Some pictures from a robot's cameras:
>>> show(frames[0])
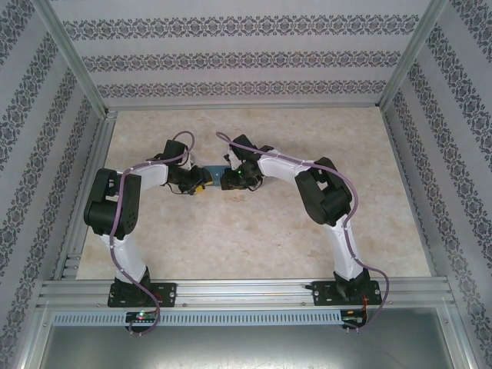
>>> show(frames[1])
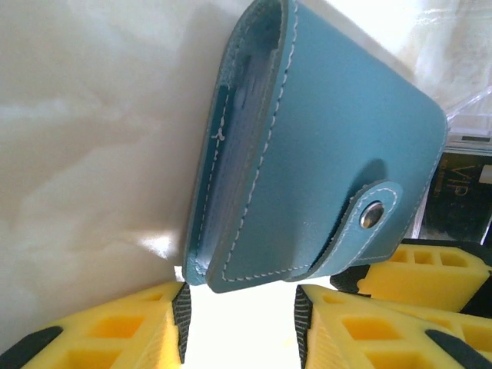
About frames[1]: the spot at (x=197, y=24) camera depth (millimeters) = 71
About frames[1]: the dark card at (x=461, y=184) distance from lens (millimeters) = 167
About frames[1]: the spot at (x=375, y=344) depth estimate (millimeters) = 58
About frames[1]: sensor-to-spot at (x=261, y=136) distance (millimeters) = 67
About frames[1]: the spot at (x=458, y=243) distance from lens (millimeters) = 145
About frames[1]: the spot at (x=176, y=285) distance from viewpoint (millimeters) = 86
